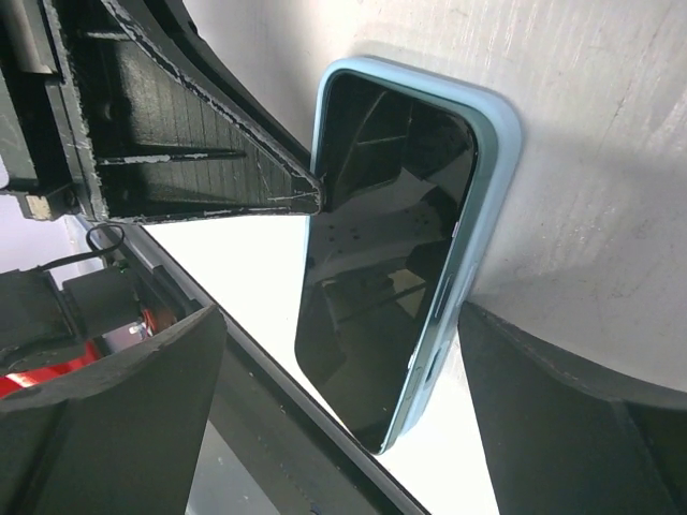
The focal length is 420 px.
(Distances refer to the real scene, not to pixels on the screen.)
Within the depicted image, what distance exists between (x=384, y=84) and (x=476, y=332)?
8.3 centimetres

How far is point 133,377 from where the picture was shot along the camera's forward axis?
85 millimetres

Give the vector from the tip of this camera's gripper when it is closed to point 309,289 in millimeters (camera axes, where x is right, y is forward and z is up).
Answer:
(-15, 44, 6)

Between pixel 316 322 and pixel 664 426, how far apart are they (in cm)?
15.2

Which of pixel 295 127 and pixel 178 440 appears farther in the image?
pixel 295 127

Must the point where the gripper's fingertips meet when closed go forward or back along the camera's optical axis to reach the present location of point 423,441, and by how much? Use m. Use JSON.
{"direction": "forward", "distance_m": 0.045}

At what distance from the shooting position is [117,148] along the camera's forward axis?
146 mm

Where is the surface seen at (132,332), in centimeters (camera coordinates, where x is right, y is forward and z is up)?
(-24.9, 48.8, -8.1)

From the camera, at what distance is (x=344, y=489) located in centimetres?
26.0

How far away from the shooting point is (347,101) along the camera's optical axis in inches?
5.72

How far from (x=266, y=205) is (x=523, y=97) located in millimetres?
97

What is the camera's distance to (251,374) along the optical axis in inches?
12.17

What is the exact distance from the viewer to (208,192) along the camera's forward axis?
16.2cm

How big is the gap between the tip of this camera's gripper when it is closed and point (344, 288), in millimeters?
26

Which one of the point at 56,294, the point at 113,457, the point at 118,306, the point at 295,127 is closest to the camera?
the point at 113,457

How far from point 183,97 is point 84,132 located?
34 mm

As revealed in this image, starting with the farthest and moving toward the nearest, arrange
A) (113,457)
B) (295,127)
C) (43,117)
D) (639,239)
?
(295,127), (43,117), (639,239), (113,457)

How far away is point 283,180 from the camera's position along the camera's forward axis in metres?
0.160

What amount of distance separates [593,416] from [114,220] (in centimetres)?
15.6

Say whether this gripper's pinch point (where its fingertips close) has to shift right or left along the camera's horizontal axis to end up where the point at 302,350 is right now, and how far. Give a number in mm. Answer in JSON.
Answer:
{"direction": "left", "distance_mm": 20}

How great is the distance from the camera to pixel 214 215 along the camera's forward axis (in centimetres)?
16.3

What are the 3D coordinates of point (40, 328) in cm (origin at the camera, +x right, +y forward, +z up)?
(-25.3, 34.4, -5.5)

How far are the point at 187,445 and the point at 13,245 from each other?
27.28 inches

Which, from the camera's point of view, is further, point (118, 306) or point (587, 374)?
point (118, 306)

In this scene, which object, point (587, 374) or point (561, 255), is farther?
point (561, 255)

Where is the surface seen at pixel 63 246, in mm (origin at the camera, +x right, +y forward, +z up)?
(-461, 680, 28)

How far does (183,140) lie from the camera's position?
0.152m
